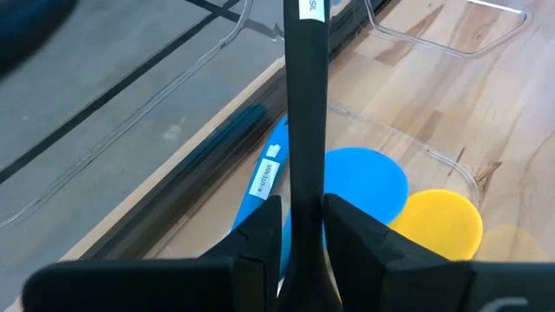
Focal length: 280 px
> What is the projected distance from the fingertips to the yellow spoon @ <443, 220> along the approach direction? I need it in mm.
About 36 millimeters, forward only.
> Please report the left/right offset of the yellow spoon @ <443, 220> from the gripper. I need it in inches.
Close to 3.1 inches right.
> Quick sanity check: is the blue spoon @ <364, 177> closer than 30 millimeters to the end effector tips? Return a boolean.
false
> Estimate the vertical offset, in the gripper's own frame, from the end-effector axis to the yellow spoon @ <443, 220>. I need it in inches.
You'd move 1.1 inches down.
